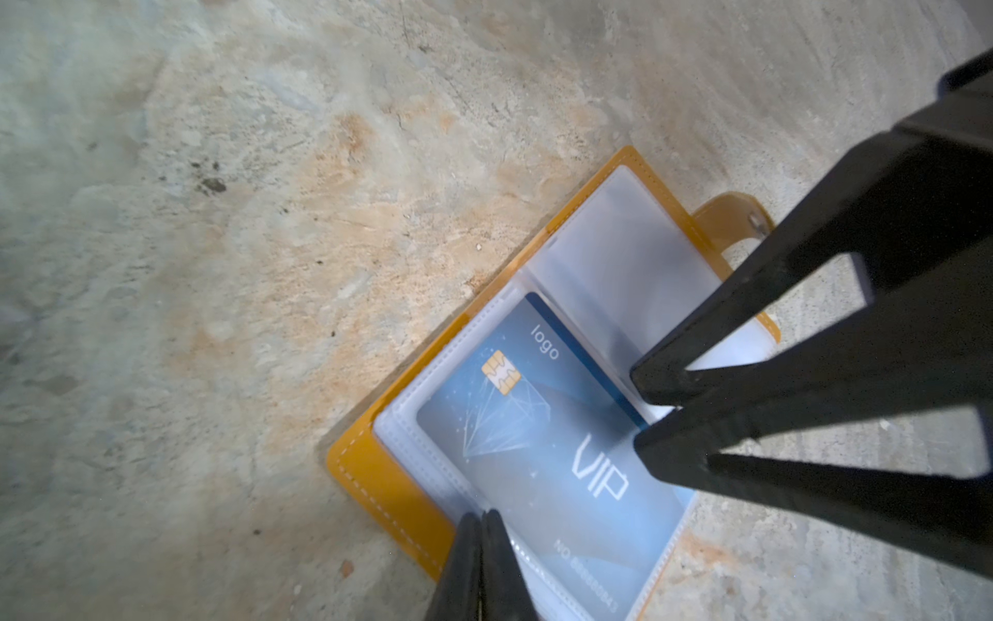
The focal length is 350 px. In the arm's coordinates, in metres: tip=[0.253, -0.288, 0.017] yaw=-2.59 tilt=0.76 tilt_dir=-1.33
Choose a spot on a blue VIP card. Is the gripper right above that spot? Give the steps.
Blue VIP card: at (529, 419)
Spot straight below the gripper: (464, 519)
Error right in the image ≈ 0.017 m
Error up in the image ≈ 0.027 m
Image right, in the arm's axes = (cos(yaw), sin(yaw)) = (cos(-2.59), sin(-2.59)) = (-0.852, -0.524)
Image up, in the arm's axes = (-sin(yaw), cos(yaw)) = (0.524, -0.852)
Move = error right × image right + error up × image up = 0.017 × (-0.852, -0.524) + 0.027 × (0.524, -0.852) = (0.000, -0.032) m
Goal = tip + move = (0.253, -0.288) + (0.000, -0.032) = (0.253, -0.320) m
Length of the move = √(0.000² + (-0.032)²) = 0.032 m
Lined up (within 0.02 m)? 0.032 ≥ 0.02, so no
